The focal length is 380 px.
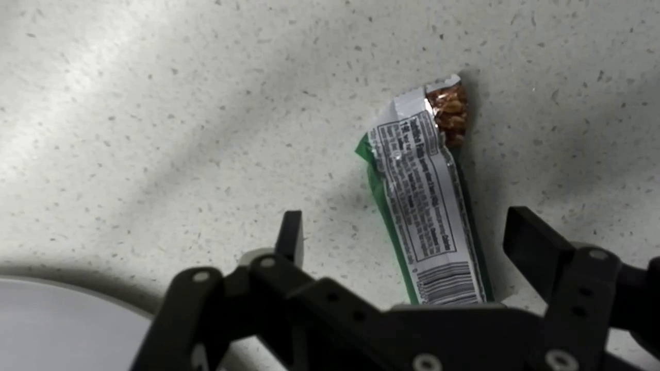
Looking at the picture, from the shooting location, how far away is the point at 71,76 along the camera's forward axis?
0.555ft

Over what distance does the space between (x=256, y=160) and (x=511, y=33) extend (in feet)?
0.42

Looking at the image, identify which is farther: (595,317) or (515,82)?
(515,82)

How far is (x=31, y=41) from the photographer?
16.4 centimetres

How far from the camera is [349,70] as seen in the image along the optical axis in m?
0.17

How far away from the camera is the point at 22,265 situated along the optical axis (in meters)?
0.21

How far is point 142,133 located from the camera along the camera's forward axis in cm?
17.9

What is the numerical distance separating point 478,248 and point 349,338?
12.0cm

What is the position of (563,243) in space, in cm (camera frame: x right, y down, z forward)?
(7.5, 2.0, 12.2)

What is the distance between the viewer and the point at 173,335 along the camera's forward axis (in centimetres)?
8.3

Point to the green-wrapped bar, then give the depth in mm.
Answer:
(423, 206), 168 mm

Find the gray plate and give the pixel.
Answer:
[62, 324]

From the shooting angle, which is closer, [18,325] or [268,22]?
[268,22]

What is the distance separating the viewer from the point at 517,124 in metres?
0.18

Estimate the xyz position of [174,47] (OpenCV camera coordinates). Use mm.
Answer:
(-70, -59, 165)

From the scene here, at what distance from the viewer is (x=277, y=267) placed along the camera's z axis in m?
0.11

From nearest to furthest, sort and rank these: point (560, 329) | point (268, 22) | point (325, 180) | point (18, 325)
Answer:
point (560, 329) → point (268, 22) → point (325, 180) → point (18, 325)

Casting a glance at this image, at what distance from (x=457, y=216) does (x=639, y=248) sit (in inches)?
4.54

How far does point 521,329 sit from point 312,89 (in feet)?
0.41
